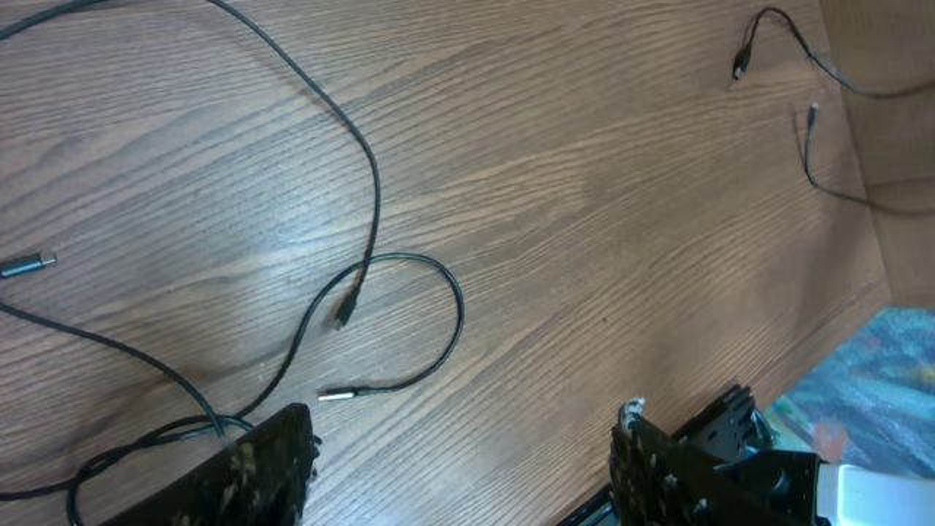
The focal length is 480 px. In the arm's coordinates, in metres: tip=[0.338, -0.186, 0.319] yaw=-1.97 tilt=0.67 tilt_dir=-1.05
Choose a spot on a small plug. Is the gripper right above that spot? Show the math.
Small plug: pixel (31, 263)
Where the gripper would land: (295, 324)
Gap right in the picture ≈ -0.170 m
Gap up in the picture ≈ 0.043 m
Picture right, in the arm's axes = (cos(yaw), sin(yaw)) = (cos(-1.97), sin(-1.97)) = (-0.389, -0.921)
Picture up, in the arm's axes = (-sin(yaw), cos(yaw)) = (0.921, -0.389)
Move = gap right × picture right + gap up × picture up = -0.170 × (-0.389, -0.921) + 0.043 × (0.921, -0.389) = (0.106, 0.140) m
Target = tip + move = (0.338, -0.186) + (0.106, 0.140) = (0.444, -0.046) m
Length of the move = √(0.106² + 0.140²) = 0.176 m
Lined up (within 0.02 m)? 0.176 ≥ 0.02, so no
